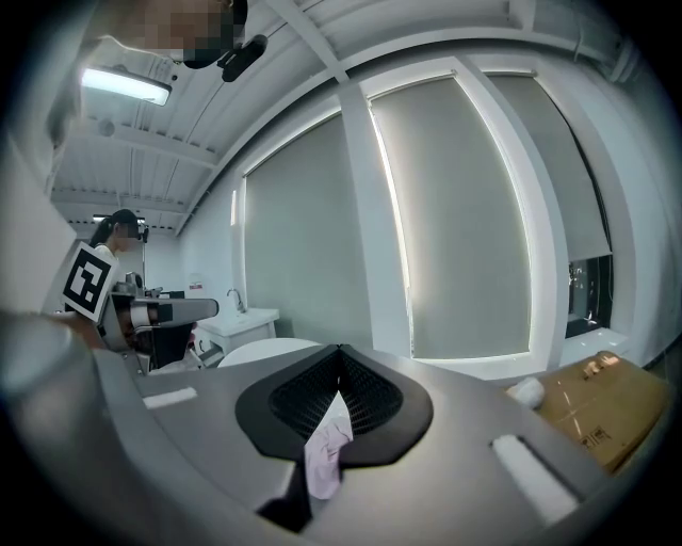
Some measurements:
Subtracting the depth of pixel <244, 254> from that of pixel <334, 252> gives -2 ft.
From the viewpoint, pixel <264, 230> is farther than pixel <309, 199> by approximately 1 ft.
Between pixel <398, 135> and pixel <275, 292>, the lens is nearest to pixel <398, 135>.
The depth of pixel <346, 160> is 3 ft.
